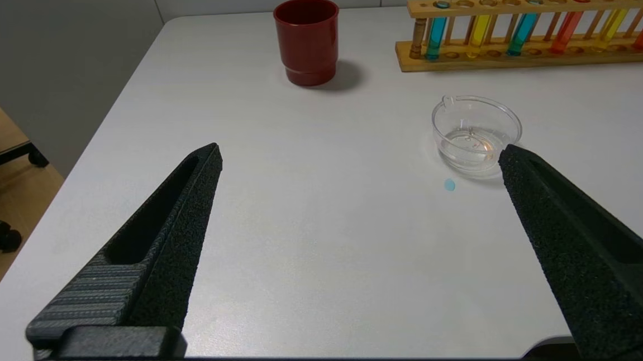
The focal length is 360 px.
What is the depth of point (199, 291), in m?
0.29
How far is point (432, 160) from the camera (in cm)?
38.6
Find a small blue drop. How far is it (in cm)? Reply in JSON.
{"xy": [449, 184], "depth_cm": 36.2}
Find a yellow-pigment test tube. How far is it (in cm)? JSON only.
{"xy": [479, 31], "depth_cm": 49.0}
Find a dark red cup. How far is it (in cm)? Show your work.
Location: (306, 39)
Edges: (278, 42), (338, 42)
Size in the image = 338 - 278 = 60 px
Actual size ≈ 7.5 cm
Distance = focal length × actual size / size in the image = 360 × 7.5 / 60 = 45.0 cm
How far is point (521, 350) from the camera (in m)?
0.26
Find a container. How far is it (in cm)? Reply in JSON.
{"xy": [475, 99], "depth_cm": 40.4}
